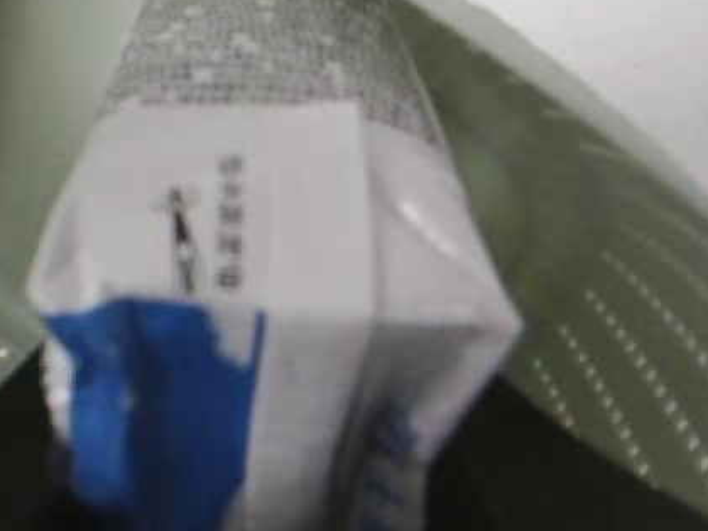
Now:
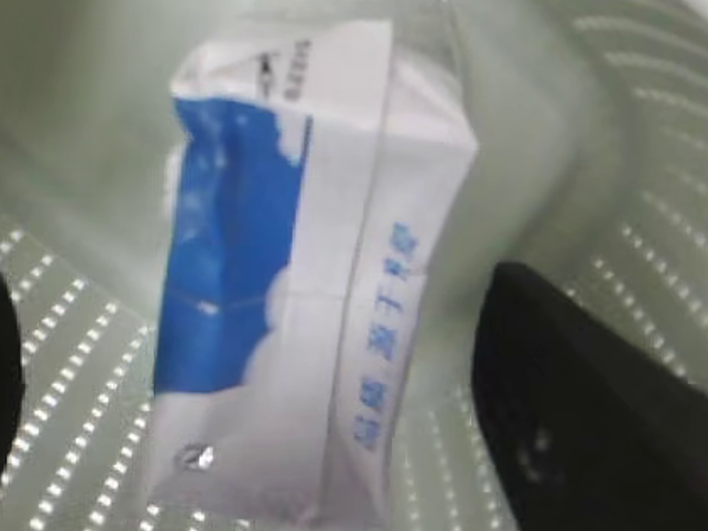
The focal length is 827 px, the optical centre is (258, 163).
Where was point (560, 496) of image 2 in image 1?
on the gripper
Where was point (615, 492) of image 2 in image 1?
on the gripper
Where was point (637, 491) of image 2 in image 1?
on the gripper
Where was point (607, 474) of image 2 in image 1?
on the gripper
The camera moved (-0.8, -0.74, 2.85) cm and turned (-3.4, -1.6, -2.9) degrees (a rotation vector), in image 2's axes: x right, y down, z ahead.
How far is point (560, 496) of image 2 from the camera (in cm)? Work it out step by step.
In image 1: it moves with the camera, so can't triangulate
Depth ≈ 9.4 cm
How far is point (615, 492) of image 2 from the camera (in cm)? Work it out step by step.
In image 1: it moves with the camera, so can't triangulate
Depth ≈ 8.1 cm
